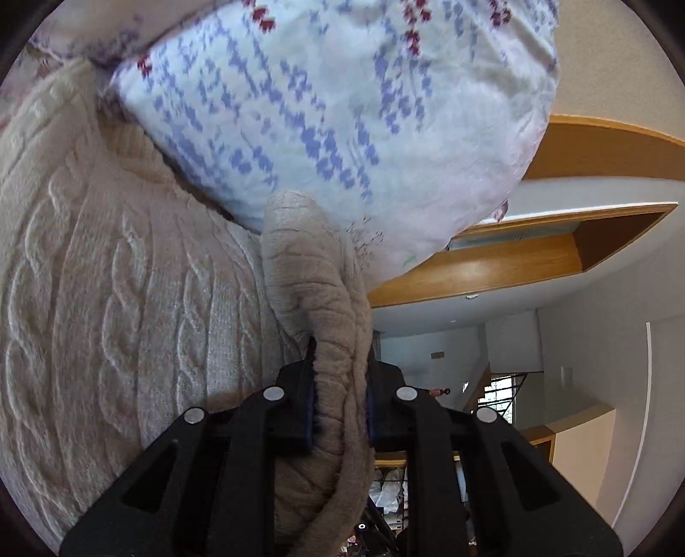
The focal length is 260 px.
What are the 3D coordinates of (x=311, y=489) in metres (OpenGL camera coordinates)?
(-0.010, -0.071, -0.067)

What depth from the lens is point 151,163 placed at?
4.14 inches

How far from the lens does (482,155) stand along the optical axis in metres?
0.207

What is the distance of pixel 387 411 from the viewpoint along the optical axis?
7.4cm

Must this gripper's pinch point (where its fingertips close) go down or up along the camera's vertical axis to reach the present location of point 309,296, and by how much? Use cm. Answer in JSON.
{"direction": "up", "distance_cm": 2.8}

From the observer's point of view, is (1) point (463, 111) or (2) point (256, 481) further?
(1) point (463, 111)

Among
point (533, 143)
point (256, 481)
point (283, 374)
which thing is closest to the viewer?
point (256, 481)

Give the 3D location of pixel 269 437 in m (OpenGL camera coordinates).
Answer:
(-0.020, -0.044, -0.062)

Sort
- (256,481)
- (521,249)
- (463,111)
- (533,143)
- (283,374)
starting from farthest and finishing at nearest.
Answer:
(521,249), (533,143), (463,111), (283,374), (256,481)

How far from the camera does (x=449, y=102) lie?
0.496 feet

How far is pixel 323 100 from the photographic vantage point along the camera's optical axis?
123 millimetres

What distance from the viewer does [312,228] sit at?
0.393 ft

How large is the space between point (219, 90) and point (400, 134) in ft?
0.394

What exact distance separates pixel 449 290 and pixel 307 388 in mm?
1605

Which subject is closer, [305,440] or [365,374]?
[305,440]

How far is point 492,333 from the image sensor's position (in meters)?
4.396

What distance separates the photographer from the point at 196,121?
106mm

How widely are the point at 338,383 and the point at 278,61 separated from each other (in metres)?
0.152

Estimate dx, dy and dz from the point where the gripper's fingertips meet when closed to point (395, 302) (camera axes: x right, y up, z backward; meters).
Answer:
(0.346, -0.111, -1.513)

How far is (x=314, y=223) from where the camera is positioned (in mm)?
122

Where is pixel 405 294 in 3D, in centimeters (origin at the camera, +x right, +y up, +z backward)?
(40.9, -9.3, -163.0)

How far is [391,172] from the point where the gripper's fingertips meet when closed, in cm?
13.2

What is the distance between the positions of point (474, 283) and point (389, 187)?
4.986 ft

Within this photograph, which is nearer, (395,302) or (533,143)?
(533,143)

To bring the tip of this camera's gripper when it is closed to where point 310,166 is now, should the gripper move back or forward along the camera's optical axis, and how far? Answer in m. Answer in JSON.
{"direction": "forward", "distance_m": 0.025}

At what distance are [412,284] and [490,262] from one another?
1.761 ft

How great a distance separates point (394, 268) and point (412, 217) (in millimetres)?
90
